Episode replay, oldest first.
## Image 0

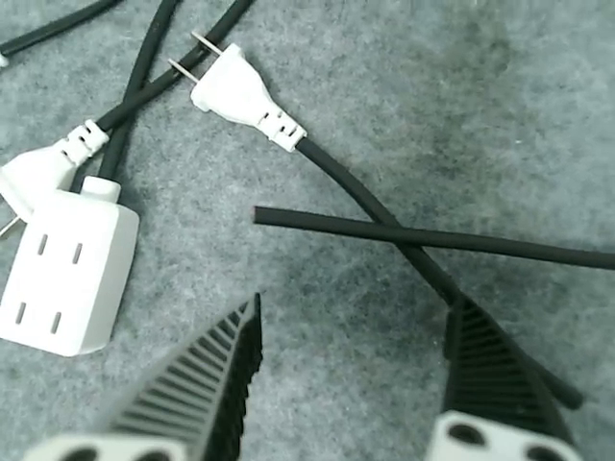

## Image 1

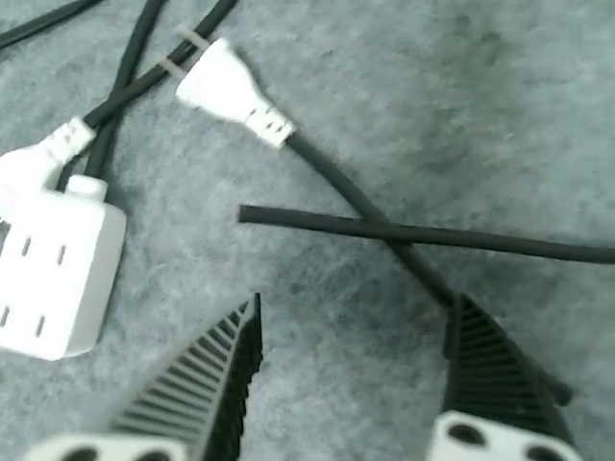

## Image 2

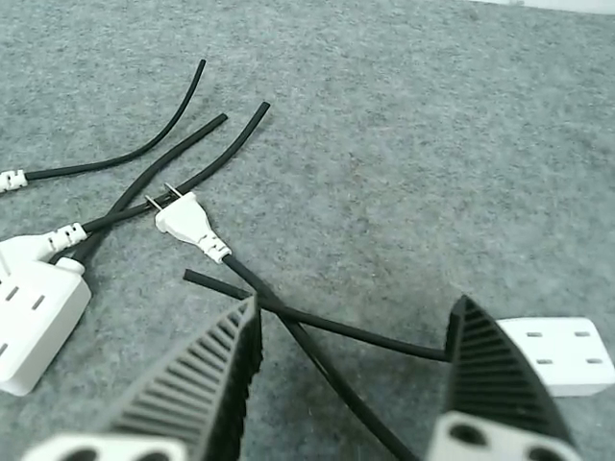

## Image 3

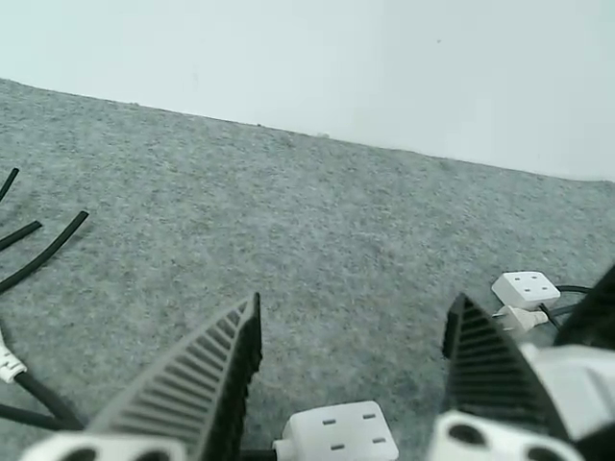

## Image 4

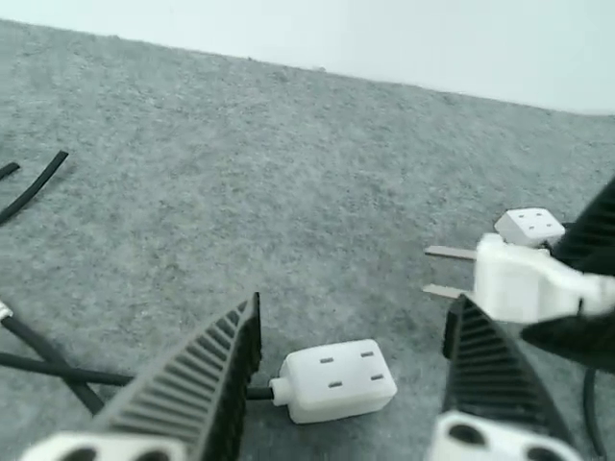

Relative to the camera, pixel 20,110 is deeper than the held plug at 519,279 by 17.0 centimeters.
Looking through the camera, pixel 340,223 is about 29.9 centimeters away.
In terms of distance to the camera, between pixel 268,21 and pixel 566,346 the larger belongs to pixel 268,21.
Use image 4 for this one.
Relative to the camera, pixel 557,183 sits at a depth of 42.9 centimeters.
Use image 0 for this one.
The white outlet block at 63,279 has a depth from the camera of 13.4 centimeters.
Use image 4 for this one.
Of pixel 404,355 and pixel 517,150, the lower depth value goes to pixel 404,355.
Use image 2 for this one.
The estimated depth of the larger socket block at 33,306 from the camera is 17.1 centimeters.
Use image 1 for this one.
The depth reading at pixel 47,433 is 14.8 centimeters.
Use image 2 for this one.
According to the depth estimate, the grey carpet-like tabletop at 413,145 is 27.6 centimeters from the camera.
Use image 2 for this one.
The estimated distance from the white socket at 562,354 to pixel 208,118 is 22.8 centimeters.
